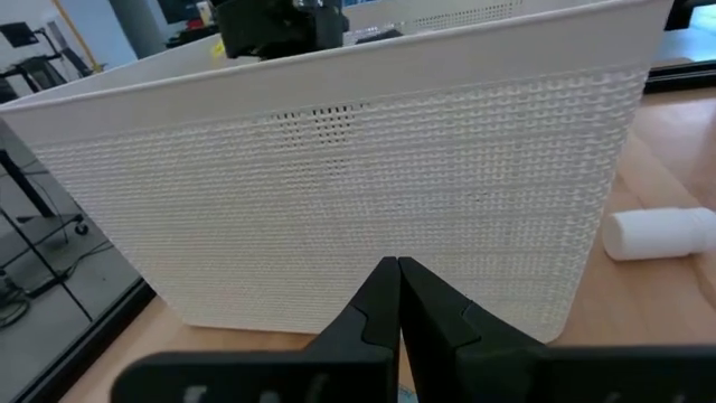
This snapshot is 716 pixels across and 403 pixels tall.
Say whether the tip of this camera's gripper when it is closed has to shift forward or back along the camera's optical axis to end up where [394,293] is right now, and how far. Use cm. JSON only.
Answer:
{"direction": "back", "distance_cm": 2.9}

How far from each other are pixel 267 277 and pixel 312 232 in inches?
2.47

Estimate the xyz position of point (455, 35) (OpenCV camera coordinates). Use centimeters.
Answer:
(3.5, -6.2, 13.1)

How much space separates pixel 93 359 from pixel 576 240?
1.274ft

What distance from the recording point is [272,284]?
0.839ft

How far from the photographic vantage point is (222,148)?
18.7 centimetres

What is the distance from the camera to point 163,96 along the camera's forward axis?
174mm

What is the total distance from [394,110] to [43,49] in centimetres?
513.6

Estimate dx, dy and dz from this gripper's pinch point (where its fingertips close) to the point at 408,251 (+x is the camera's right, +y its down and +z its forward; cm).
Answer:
(1.7, 0.7, 9.6)

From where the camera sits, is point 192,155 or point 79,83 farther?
point 79,83

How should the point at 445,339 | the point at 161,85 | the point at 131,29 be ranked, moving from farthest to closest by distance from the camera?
the point at 131,29, the point at 161,85, the point at 445,339

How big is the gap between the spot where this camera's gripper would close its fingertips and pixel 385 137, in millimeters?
73

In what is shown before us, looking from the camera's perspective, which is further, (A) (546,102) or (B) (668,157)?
(B) (668,157)

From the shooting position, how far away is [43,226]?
96.23 inches

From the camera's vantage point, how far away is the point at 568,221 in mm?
172

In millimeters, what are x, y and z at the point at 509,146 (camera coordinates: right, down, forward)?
(63, -25, 154)

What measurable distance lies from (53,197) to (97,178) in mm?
3240

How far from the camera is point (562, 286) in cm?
20.0

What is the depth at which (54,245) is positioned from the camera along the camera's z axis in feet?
7.458

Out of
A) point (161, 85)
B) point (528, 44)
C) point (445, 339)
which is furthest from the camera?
point (161, 85)

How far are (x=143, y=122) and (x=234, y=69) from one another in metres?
0.067

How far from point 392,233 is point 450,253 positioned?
3.4cm

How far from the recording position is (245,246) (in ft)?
0.767

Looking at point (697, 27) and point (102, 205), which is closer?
point (102, 205)

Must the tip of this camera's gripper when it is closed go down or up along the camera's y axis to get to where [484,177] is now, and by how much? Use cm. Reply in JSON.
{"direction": "up", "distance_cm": 3.2}

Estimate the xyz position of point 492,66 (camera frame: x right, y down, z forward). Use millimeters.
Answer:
(50, -52, 136)

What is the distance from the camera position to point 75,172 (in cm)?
22.8
